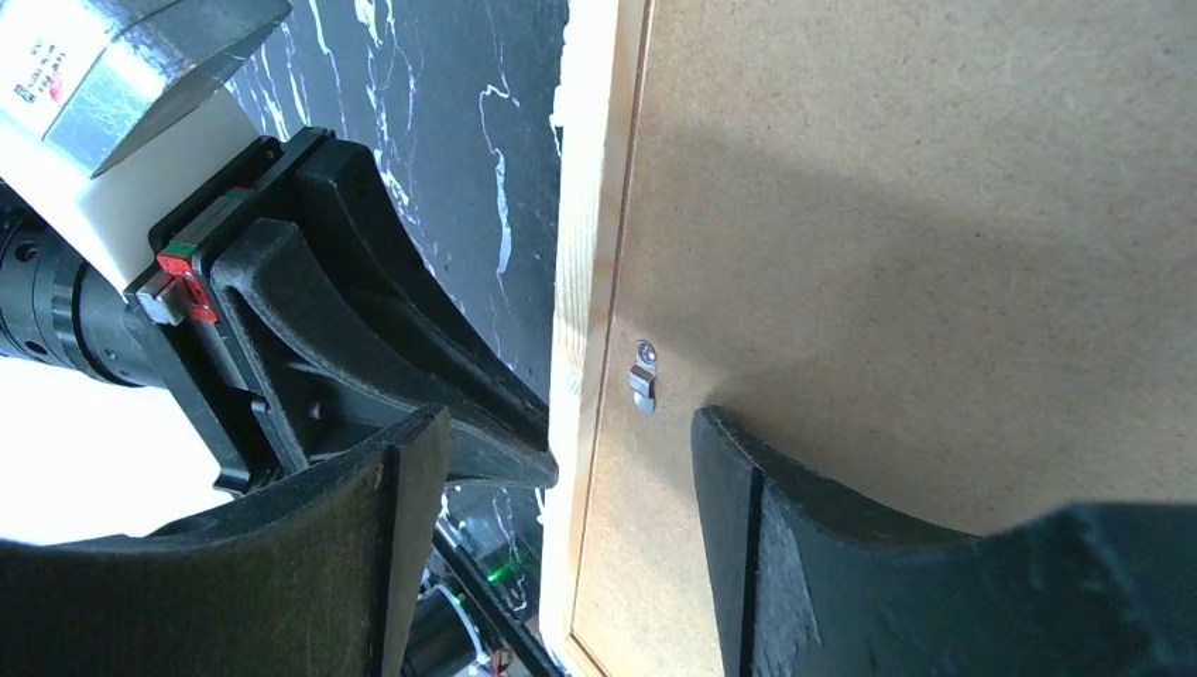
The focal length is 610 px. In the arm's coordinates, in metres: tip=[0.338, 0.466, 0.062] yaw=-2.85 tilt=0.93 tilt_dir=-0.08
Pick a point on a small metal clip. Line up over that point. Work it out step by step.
Small metal clip: pixel (641, 380)
Spot straight below the gripper: (648, 375)
Offset right in the image ≈ -0.003 m
Offset up in the image ≈ -0.003 m
Image right, in the arm's axes = (cos(yaw), sin(yaw)) = (cos(-2.85), sin(-2.85)) = (-0.958, -0.287)
Image up, in the arm's axes = (-sin(yaw), cos(yaw)) = (0.287, -0.958)
Move = offset right × image right + offset up × image up = -0.003 × (-0.958, -0.287) + (-0.003) × (0.287, -0.958) = (0.002, 0.004) m
Target = tip + move = (0.338, 0.466) + (0.002, 0.004) = (0.340, 0.470) m
Distance to move = √(0.002² + 0.004²) = 0.004 m
Lined up already (within 0.02 m)? 0.004 < 0.02, so yes
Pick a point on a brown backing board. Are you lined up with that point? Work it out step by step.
Brown backing board: pixel (908, 285)
Spot straight below the gripper: (648, 375)
Offset right in the image ≈ 0.057 m
Offset up in the image ≈ 0.050 m
Image right, in the arm's axes = (cos(yaw), sin(yaw)) = (cos(-2.85), sin(-2.85)) = (-0.958, -0.287)
Image up, in the arm's axes = (-sin(yaw), cos(yaw)) = (0.287, -0.958)
Move = offset right × image right + offset up × image up = 0.057 × (-0.958, -0.287) + 0.050 × (0.287, -0.958) = (-0.040, -0.064) m
Target = tip + move = (0.338, 0.466) + (-0.040, -0.064) = (0.298, 0.402) m
Distance to move = √((-0.040)² + (-0.064)²) = 0.075 m
Lined up (within 0.02 m)? 0.075 ≥ 0.02, so no
